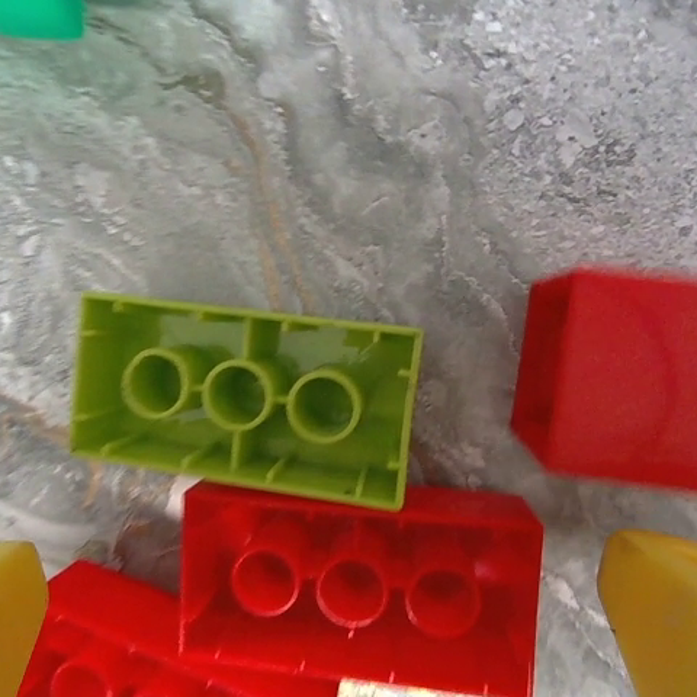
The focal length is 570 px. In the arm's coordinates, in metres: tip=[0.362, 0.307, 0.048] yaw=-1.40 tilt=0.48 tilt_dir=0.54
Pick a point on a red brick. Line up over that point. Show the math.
Red brick: at (357, 583)
Going straight down, the gripper lands at: (331, 544)
Offset right in the picture ≈ 0.005 m
Offset up in the picture ≈ -0.007 m
Picture right, in the arm's axes = (cos(yaw), sin(yaw)) = (cos(-1.40), sin(-1.40)) = (0.170, -0.985)
Picture up, in the arm's axes = (-sin(yaw), cos(yaw)) = (0.985, 0.170)
Move = offset right × picture right + offset up × picture up = 0.005 × (0.170, -0.985) + (-0.007) × (0.985, 0.170) = (-0.006, -0.006) m
New position = tip + move = (0.362, 0.307) + (-0.006, -0.006) = (0.356, 0.301) m
Length of the move = √((-0.006)² + (-0.006)²) = 0.008 m
Lined up before the move (within 0.02 m)? 0.008 < 0.02, so yes
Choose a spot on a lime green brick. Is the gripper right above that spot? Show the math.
Lime green brick: at (243, 400)
Going straight down, the gripper lands at: (331, 544)
Offset right in the picture ≈ -0.018 m
Offset up in the picture ≈ 0.025 m
Picture right, in the arm's axes = (cos(yaw), sin(yaw)) = (cos(-1.40), sin(-1.40)) = (0.170, -0.985)
Picture up, in the arm's axes = (-sin(yaw), cos(yaw)) = (0.985, 0.170)
Move = offset right × picture right + offset up × picture up = -0.018 × (0.170, -0.985) + 0.025 × (0.985, 0.170) = (0.022, 0.022) m
New position = tip + move = (0.362, 0.307) + (0.022, 0.022) = (0.384, 0.329) m
Length of the move = √(0.022² + 0.022²) = 0.031 m
Lined up (within 0.02 m)? 0.031 ≥ 0.02, so no
